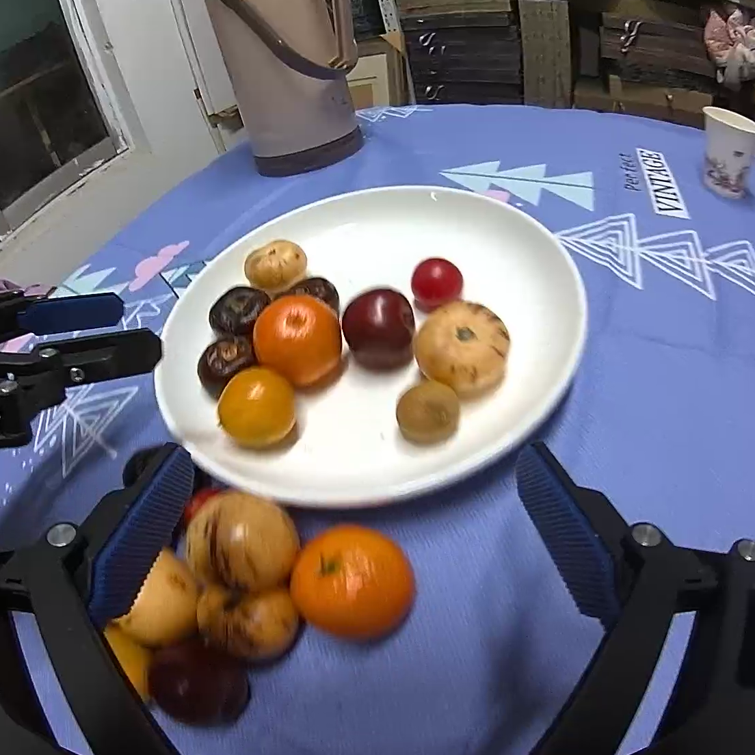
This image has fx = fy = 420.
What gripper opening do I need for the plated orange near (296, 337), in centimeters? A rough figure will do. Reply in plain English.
Width-wise, the plated orange near (296, 337) comes in at 5 centimeters.

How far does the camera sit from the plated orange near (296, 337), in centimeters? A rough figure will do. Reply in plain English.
The distance between the lens and the plated orange near (296, 337) is 21 centimeters.

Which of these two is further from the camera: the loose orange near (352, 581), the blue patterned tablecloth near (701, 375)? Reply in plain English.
Checking the loose orange near (352, 581) against the blue patterned tablecloth near (701, 375), the farther from the camera turns out to be the blue patterned tablecloth.

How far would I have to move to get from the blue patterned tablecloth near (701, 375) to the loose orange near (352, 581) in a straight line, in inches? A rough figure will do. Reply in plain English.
The actual distance between the blue patterned tablecloth near (701, 375) and the loose orange near (352, 581) is close to 8 inches.

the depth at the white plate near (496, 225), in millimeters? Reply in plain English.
The white plate near (496, 225) sits 275 millimeters from the camera.

